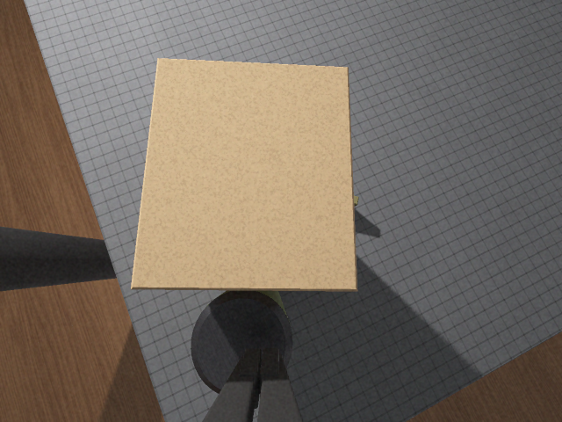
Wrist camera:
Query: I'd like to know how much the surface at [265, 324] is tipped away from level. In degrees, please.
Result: 0
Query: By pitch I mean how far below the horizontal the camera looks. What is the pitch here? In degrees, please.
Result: 79
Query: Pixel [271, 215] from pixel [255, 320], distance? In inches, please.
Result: 3
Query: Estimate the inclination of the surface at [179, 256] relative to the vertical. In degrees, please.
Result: 90
